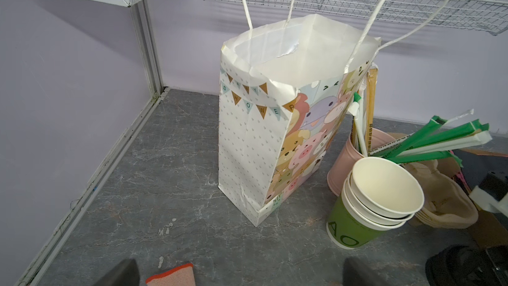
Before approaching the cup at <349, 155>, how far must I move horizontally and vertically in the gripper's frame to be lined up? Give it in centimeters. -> Right by 21.0cm; down by 8.6cm.
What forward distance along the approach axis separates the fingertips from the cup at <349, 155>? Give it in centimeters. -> 27.3cm.
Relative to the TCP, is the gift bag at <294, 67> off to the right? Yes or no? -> Yes.
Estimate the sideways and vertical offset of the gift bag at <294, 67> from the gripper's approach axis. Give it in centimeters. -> Right by 11.3cm; up by 4.8cm.
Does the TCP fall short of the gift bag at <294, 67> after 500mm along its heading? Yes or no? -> No.
